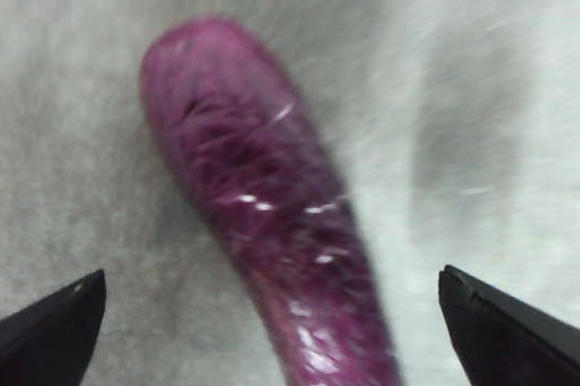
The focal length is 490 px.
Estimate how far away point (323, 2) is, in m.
0.155
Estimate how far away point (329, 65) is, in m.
0.157
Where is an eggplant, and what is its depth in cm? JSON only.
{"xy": [233, 129], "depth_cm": 11.5}
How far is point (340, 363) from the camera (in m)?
0.128
